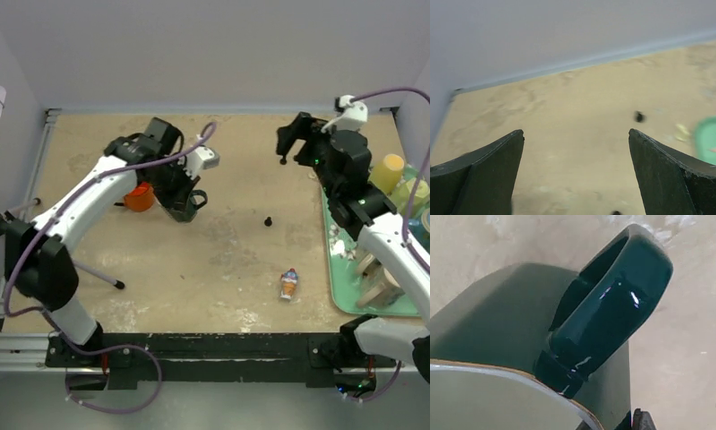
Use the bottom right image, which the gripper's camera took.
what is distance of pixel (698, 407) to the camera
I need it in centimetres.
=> Its depth is about 30.2 cm.
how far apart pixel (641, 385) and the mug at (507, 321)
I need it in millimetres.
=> roughly 186 mm
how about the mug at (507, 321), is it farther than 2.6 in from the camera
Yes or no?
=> yes
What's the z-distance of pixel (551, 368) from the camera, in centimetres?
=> Its depth is about 11.0 cm.
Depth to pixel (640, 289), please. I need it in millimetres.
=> Maybe 100 mm.
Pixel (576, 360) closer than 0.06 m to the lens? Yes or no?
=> no
